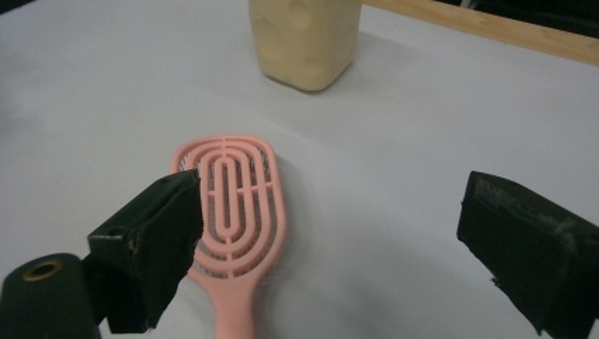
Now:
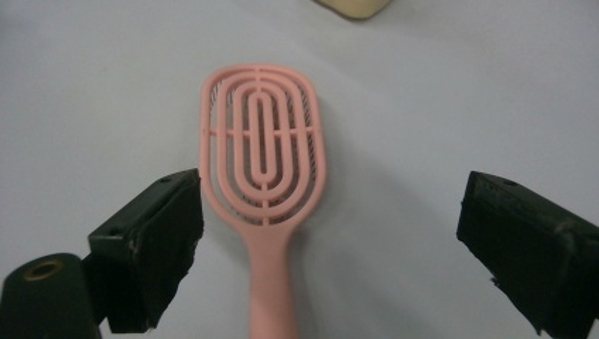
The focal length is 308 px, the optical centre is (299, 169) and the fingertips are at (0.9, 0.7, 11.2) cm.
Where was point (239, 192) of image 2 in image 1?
[205, 248]
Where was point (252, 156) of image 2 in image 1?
[216, 213]
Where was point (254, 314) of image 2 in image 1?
out of view
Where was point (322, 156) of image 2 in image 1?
[282, 206]
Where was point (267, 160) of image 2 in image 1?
[231, 215]
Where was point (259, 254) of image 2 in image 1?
[224, 308]
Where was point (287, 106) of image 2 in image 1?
[249, 166]
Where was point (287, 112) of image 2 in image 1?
[249, 171]
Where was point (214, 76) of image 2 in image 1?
[183, 148]
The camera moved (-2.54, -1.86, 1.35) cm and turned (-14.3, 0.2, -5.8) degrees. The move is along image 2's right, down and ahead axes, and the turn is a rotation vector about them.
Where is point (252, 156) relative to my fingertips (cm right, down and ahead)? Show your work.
Match in image 1: (216, 213)
Lens distortion: small
With the camera's turn undone = (216, 213) rotated by (14.3, -0.2, 5.8) degrees = (215, 127)
Disparity in x = 215 − 252 = -37 px
Pixels from centre = 215 − 299 = -84 px
Depth = (focal length × move right − pixels from centre × move ahead) / disparity = (308 × (-2.54) − (-84) × 1.35) / (-37) = (-782.32 − (-113.4)) / (-37) = -668.92 / (-37) = 18.1 cm
Right of the camera = (x − centre x) × depth / focal length = (252 − 299) × 18.1 / 308 = -2.8 cm
Down from the camera = (y − centre y) × depth / focal length = (156 − 169) × 18.1 / 308 = -0.8 cm
From the fingertips = (right, down, depth) − fingertips = (-2.8, -0.8, 18.1) − (0.9, 0.7, 11.2) = (-3.7, -1.5, 6.9) cm
Between the fingers? no
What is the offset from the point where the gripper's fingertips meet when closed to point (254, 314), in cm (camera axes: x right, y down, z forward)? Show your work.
Match in image 1: out of view, so can't triangulate
Depth ≈ 15.4 cm
Right of the camera = (x − centre x) × depth / focal length = (254 − 299) × 15.4 / 308 = -2.2 cm
Down from the camera = (y − centre y) × depth / focal length = (314 − 169) × 15.4 / 308 = 7.2 cm
From the fingertips = (right, down, depth) − fingertips = (-2.2, 7.2, 15.4) − (0.9, 0.7, 11.2) = (-3.1, 6.5, 4.2) cm
Between the fingers? no
